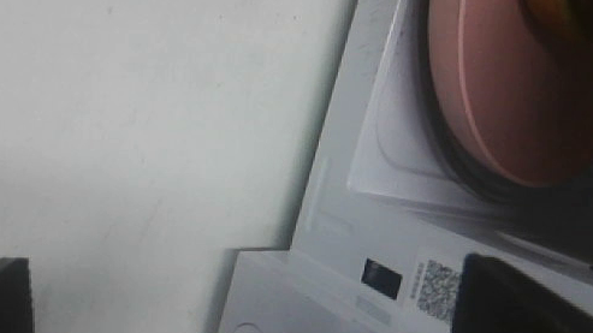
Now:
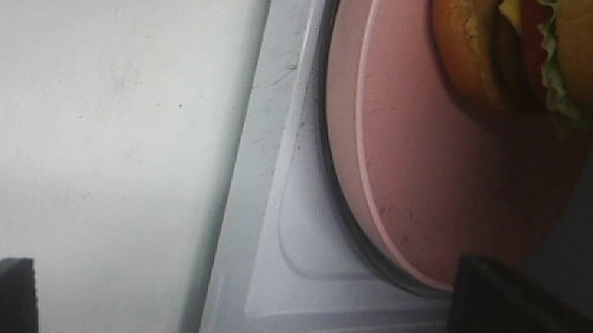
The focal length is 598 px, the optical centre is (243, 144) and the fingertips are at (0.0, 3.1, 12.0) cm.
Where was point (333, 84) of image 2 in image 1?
out of view
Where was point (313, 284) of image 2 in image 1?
[401, 175]
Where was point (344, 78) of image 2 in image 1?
out of view
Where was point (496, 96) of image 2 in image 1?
[569, 20]
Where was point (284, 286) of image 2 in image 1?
[378, 172]
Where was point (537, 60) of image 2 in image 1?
out of view
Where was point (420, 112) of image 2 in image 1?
[500, 35]
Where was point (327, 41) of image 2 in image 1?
out of view
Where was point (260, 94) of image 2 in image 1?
[366, 7]
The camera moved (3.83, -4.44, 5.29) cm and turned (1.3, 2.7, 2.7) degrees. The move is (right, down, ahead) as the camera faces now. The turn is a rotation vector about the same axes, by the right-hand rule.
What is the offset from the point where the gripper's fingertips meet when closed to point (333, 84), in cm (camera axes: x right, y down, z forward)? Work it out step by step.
Match in image 1: out of view, so can't triangulate
Depth by eye ≈ 23.2 cm
Right of the camera = (x − centre x) × depth / focal length = (333 − 243) × 23.2 / 598 = 3.5 cm
Down from the camera = (y − centre y) × depth / focal length = (84 − 144) × 23.2 / 598 = -2.3 cm
Offset = (right, down, depth) − fingertips = (3.5, -2.3, 23.2) − (0.0, 3.1, 12.0) = (3.5, -5.4, 11.2) cm
Between the fingers? no
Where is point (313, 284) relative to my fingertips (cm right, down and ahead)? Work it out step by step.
Match in image 1: (401, 175)
Lens distortion: small
With the camera's turn undone = (401, 175) rotated by (-1.3, -2.7, -2.7) degrees = (373, 181)
Parallax in y = 181 − 284 = -103 px
Pixels from centre = 181 − 144 = 37 px
Depth = (focal length × move down − pixels from centre × move ahead) / parallax = (598 × (-4.44) − 37 × 5.29) / (-103) = (-2655.12 − 195.73) / (-103) = -2850.85 / (-103) = 27.7 cm
Right of the camera = (x − centre x) × depth / focal length = (313 − 243) × 27.7 / 598 = 3.2 cm
Down from the camera = (y − centre y) × depth / focal length = (284 − 144) × 27.7 / 598 = 6.5 cm
Offset = (right, down, depth) − fingertips = (3.2, 6.5, 27.7) − (0.0, 3.1, 12.0) = (3.2, 3.4, 15.7) cm
Between the fingers? no
